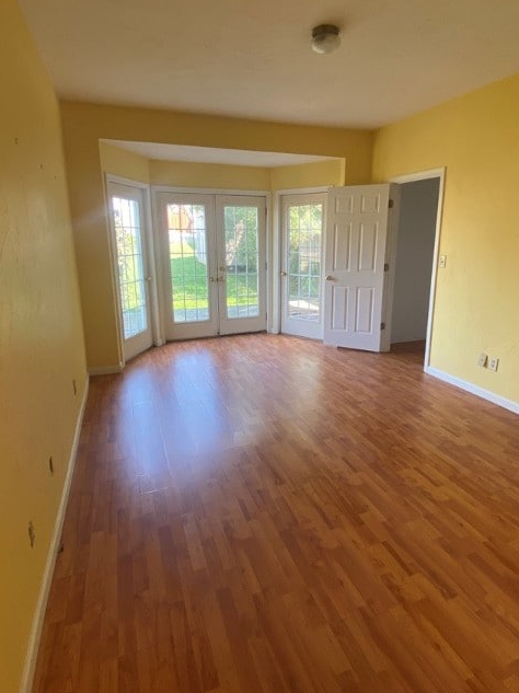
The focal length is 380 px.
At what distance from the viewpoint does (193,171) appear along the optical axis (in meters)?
4.76

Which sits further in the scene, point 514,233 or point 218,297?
point 218,297

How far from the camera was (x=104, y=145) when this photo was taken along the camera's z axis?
3.69 m

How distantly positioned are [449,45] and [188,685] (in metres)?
3.44

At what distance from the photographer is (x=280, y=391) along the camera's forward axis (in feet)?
12.0

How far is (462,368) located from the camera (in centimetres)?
358

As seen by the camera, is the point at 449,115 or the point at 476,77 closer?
the point at 476,77

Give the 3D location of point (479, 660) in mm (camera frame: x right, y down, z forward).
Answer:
(780, 1107, 1405)

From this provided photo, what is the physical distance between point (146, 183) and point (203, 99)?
5.38ft

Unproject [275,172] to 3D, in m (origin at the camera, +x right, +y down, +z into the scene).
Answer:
(0.22, -2.40, 5.08)

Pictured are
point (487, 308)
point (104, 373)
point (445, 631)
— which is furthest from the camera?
point (104, 373)

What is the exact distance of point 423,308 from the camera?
513cm

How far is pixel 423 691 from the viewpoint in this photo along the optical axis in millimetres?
1326

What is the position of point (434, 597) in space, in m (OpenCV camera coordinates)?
(0.73, 1.03, 1.63)

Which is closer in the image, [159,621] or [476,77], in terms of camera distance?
[159,621]

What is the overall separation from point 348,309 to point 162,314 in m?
2.45

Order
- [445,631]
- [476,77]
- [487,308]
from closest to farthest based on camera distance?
[445,631] < [476,77] < [487,308]

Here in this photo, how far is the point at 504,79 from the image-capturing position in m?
2.73

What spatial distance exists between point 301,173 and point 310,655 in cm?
477

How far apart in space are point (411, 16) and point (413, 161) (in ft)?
6.60

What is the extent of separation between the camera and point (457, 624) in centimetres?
153

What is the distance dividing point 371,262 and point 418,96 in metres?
1.73

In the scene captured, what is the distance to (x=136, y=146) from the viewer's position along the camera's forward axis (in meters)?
3.83
